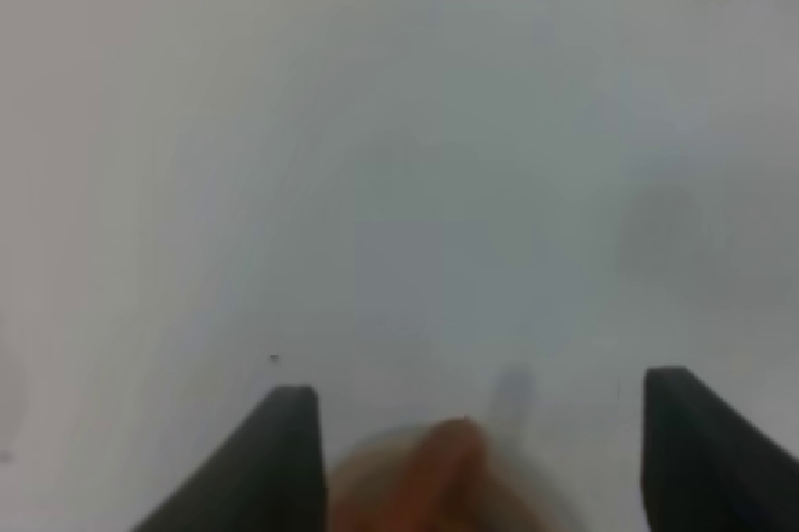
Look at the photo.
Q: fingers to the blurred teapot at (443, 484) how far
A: 0.165m, roughly.
